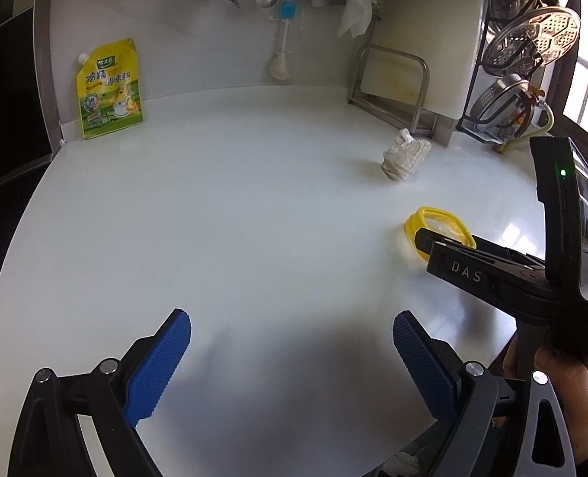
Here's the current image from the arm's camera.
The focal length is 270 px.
Between the spot at pixel x=116, y=145 and the spot at pixel x=76, y=331, the one lying at greater depth is the spot at pixel x=116, y=145.
Seen from the camera, the spot at pixel x=474, y=104 lies at a depth of 0.41 metres.
The estimated distance from the spot at pixel x=116, y=145 to the spot at pixel x=275, y=414 is 0.43 metres.
The depth at the spot at pixel x=310, y=433 is 0.12 metres.
Looking at the spot at pixel x=275, y=414 and the spot at pixel x=422, y=181, the camera sits closer to the spot at pixel x=275, y=414.
The spot at pixel x=355, y=269 lies at roughly 0.21 metres from the camera.
